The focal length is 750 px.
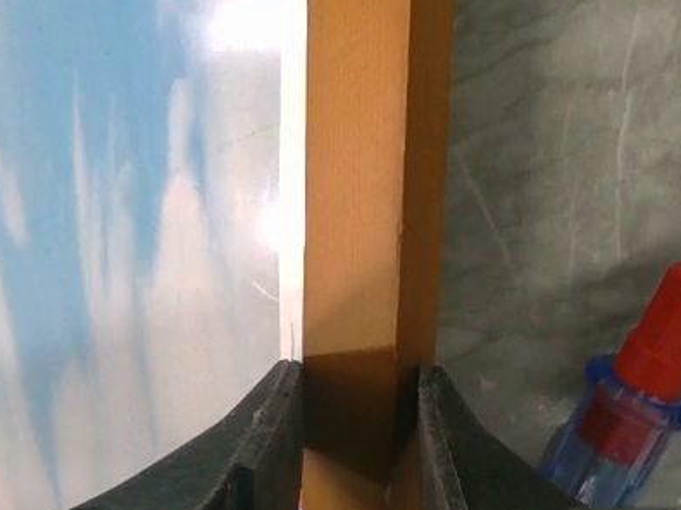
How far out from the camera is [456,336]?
6.96 inches

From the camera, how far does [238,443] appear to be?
0.099 m

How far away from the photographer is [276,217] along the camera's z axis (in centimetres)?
17.8

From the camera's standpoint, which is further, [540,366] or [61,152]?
[61,152]

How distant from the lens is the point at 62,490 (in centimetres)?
22.9

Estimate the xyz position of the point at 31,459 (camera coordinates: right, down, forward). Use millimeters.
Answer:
(-93, 62, 231)

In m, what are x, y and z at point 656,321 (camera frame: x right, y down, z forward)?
(0.061, 0.013, 0.141)

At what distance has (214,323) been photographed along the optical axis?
194mm

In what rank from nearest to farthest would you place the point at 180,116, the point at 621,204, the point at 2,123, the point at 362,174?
the point at 362,174 → the point at 621,204 → the point at 180,116 → the point at 2,123

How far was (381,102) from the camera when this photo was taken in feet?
0.416

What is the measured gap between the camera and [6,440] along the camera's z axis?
23.2 cm

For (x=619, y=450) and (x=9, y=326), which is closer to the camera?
(x=619, y=450)

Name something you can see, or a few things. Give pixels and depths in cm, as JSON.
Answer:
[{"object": "screwdriver", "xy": [680, 340], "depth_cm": 13.9}]

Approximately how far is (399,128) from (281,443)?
55mm

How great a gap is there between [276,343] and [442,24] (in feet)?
0.300

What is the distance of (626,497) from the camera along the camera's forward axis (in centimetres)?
15.0

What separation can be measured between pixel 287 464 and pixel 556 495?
4.8 cm

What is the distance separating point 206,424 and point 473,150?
0.102 m
